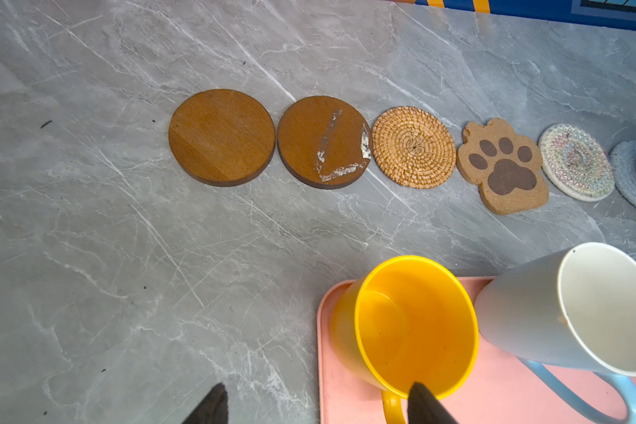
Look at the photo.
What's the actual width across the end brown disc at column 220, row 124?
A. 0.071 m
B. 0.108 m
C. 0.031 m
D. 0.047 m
B. 0.108 m
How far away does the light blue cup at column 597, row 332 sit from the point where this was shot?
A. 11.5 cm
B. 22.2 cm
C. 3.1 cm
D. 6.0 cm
B. 22.2 cm
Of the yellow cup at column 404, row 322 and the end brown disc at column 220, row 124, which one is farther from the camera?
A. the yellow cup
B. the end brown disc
B. the end brown disc
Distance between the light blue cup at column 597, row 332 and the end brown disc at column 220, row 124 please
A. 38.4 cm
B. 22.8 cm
A. 38.4 cm
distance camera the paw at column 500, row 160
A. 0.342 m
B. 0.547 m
A. 0.342 m
